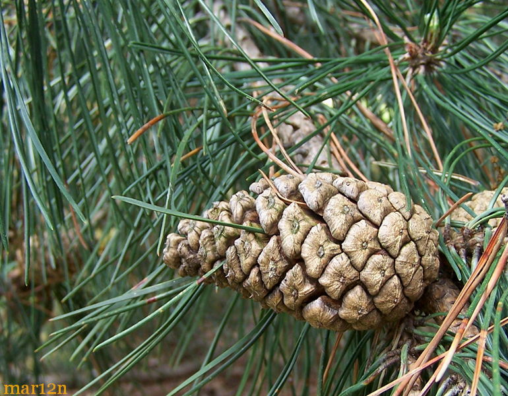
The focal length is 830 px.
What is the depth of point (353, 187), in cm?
19.1
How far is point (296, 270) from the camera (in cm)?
18.6
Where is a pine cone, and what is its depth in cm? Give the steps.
Location: (316, 250)
Edge pixels: (167, 238), (437, 260)
Span in pixels = √((437 - 167)² + (260 - 238)²) = 271 px
True span ≈ 6.1 cm
Depth = focal length × true span / span in pixels = 830 × 6.1 / 271 = 18.7 cm
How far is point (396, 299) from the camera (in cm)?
18.7
